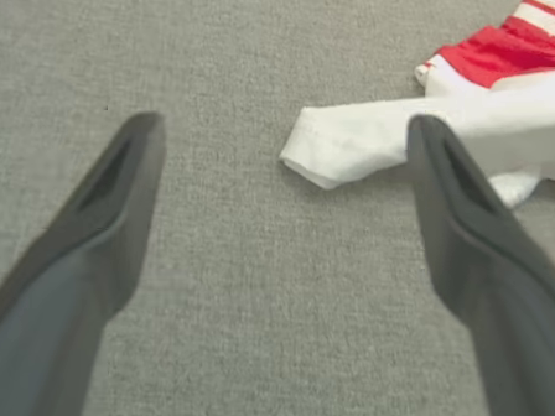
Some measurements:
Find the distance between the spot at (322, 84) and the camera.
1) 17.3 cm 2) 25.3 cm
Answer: 2)
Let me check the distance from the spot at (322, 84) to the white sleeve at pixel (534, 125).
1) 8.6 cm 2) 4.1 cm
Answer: 1)
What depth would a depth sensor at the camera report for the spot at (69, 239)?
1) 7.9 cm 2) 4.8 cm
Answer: 1)
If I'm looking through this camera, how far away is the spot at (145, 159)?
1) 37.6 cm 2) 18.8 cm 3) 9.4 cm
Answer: 3)
